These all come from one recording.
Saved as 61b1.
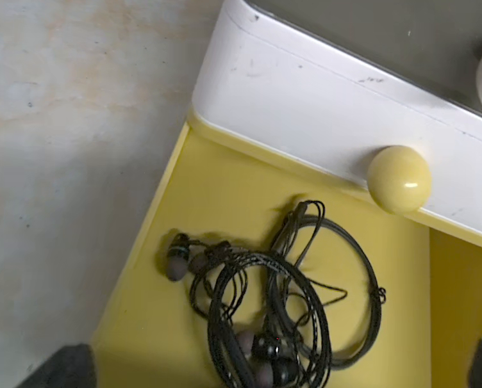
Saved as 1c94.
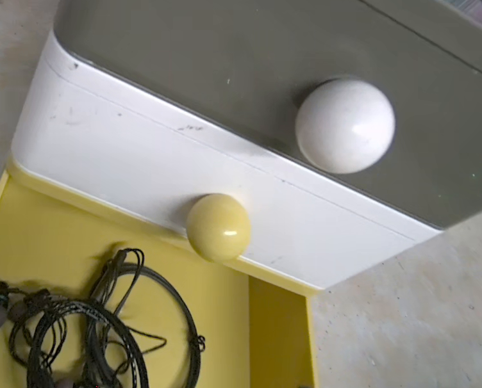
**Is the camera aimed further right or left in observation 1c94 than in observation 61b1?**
right

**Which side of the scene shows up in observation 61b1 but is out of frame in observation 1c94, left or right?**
left

